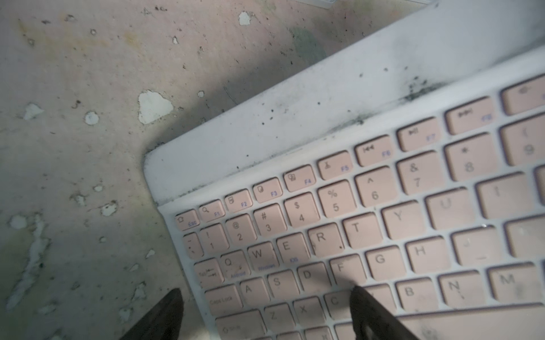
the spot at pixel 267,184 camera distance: 90 millimetres
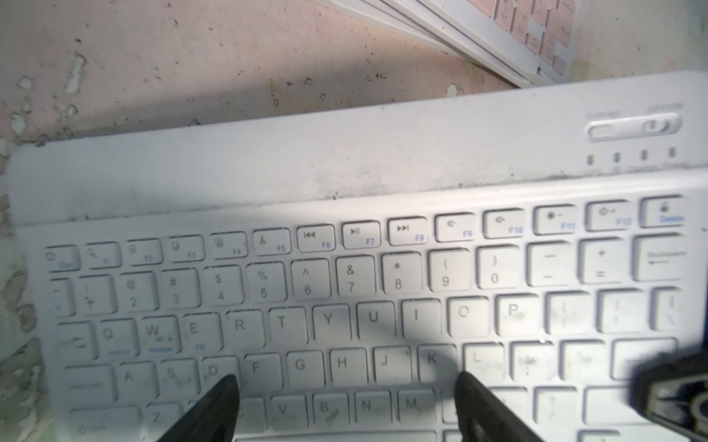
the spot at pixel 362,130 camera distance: 90 millimetres
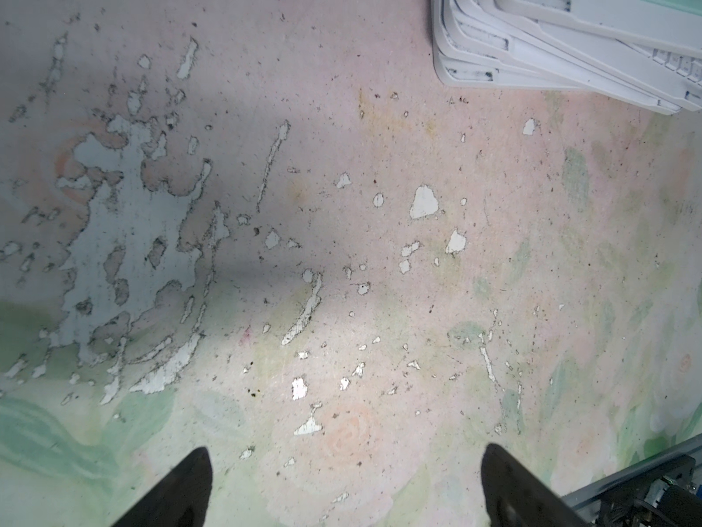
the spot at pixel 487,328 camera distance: 212 millimetres
